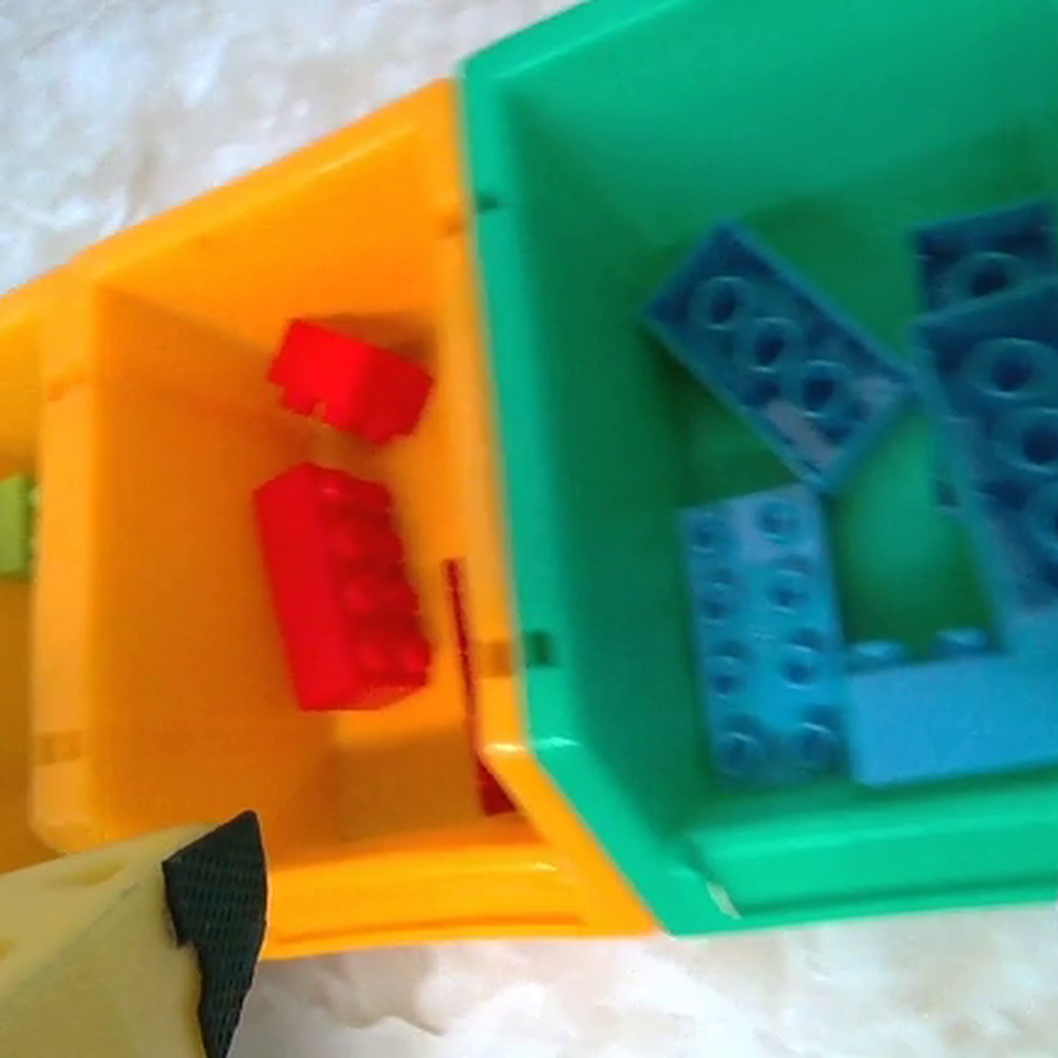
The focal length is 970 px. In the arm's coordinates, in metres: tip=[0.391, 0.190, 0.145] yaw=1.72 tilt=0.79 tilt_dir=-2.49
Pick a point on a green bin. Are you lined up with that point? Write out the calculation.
Green bin: pixel (851, 60)
Where the gripper would land if lowered straight down: (874, 806)
Offset right in the picture: about 0.004 m
Offset up in the picture: about 0.149 m
Picture right, in the arm's axes = (cos(yaw), sin(yaw)) = (cos(1.72), sin(1.72)) = (-0.149, 0.989)
Picture up, in the arm's axes = (-sin(yaw), cos(yaw)) = (-0.989, -0.149)
Move = offset right * picture right + offset up * picture up = 0.004 * (-0.149, 0.989) + 0.149 * (-0.989, -0.149) = (-0.148, -0.018) m
Goal = tip + move = (0.391, 0.190) + (-0.148, -0.018) = (0.243, 0.172) m
Length of the move = sqrt((-0.148)^2 + (-0.018)^2) = 0.149 m
Lined up (within 0.02 m)? 0.149 >= 0.02, so no
